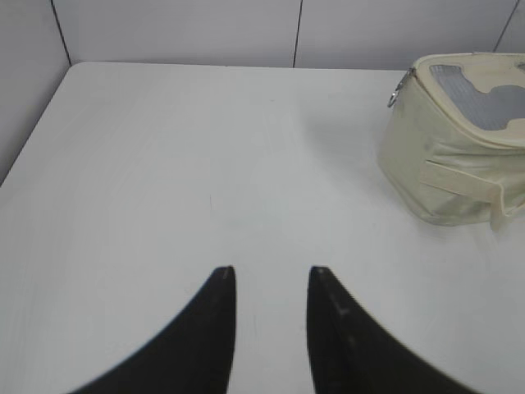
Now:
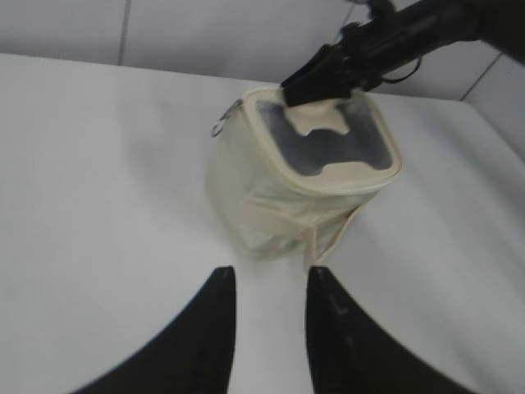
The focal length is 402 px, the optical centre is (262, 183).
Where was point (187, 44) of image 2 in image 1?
[352, 41]
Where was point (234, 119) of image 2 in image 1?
[407, 87]
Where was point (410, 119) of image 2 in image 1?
out of view
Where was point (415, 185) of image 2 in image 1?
out of view
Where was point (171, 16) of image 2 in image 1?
[338, 16]
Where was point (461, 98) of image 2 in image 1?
out of view
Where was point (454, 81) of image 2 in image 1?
out of view
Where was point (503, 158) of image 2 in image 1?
out of view
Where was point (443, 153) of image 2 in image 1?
out of view
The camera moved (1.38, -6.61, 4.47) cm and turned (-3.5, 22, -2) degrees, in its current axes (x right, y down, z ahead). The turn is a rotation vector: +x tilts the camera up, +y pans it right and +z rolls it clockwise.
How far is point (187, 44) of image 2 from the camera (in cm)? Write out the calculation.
Match in image 1: (352, 41)
Lens distortion: small
With the camera's turn undone = (352, 41) rotated by (3.5, -22, 2) degrees = (201, 15)
Parallax in y = 15 - 44 = -29 px
Pixels from centre = 15 - 183 = -168 px
Depth = (focal length * move down - pixels from centre * move ahead) / parallax = (402 * (-6.61) - (-168) * 4.47) / (-29) = (-2657.22 - (-750.96)) / (-29) = -1906.26 / (-29) = 65.7 cm
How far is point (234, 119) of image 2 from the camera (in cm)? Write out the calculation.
Match in image 1: (407, 87)
Lens distortion: small
With the camera's turn undone = (407, 87) rotated by (3.5, -22, 2) degrees = (251, 69)
Parallax in y = 69 - 119 = -50 px
Pixels from centre = 69 - 183 = -114 px
Depth = (focal length * move down - pixels from centre * move ahead) / parallax = (402 * (-6.61) - (-114) * 4.47) / (-50) = (-2657.22 - (-509.58)) / (-50) = -2147.64 / (-50) = 43.0 cm
